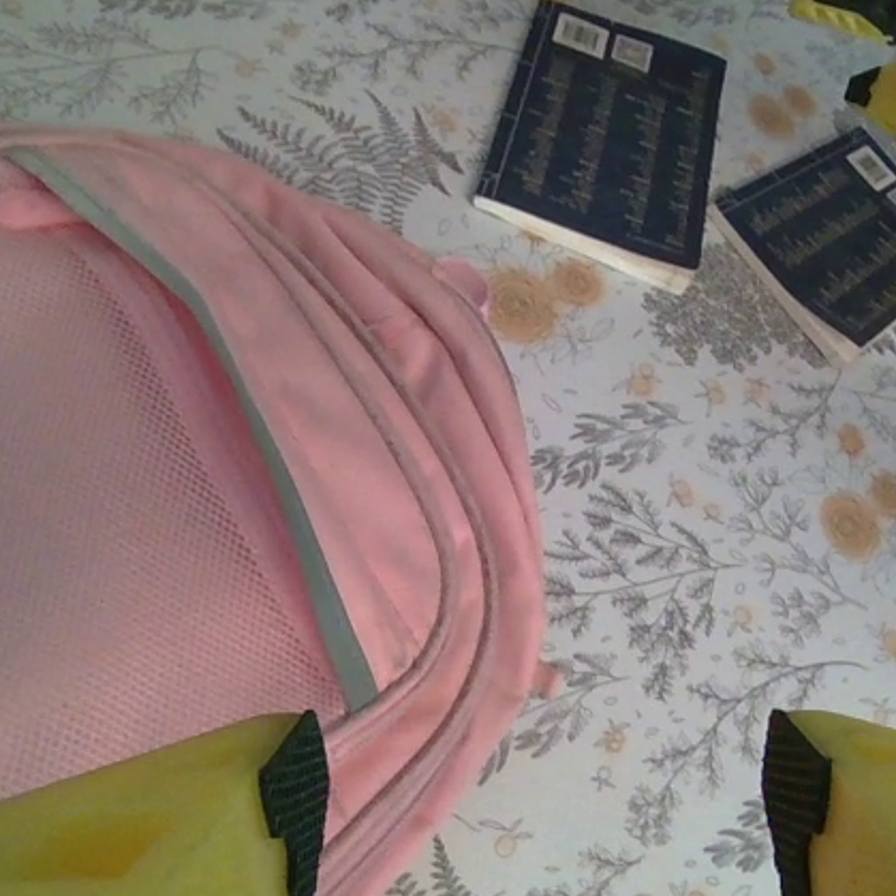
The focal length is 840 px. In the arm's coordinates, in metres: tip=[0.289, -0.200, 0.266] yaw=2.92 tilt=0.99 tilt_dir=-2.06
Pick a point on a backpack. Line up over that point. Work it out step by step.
Backpack: pixel (99, 469)
Spot straight below the gripper: (285, 842)
Error right in the picture ≈ -0.074 m
Error up in the picture ≈ 0.089 m
Picture right, in the arm's axes = (cos(yaw), sin(yaw)) = (cos(2.92), sin(2.92)) = (-0.976, 0.220)
Picture up, in the arm's axes = (-sin(yaw), cos(yaw)) = (-0.220, -0.976)
Move = error right × picture right + error up × picture up = -0.074 × (-0.976, 0.220) + 0.089 × (-0.220, -0.976) = (0.053, -0.103) m
Target = tip + move = (0.289, -0.200) + (0.053, -0.103) = (0.342, -0.303) m
Distance to move = √(0.053² + (-0.103)²) = 0.116 m
Lined up before moving (within 0.02 m)? 0.116 ≥ 0.02, so no
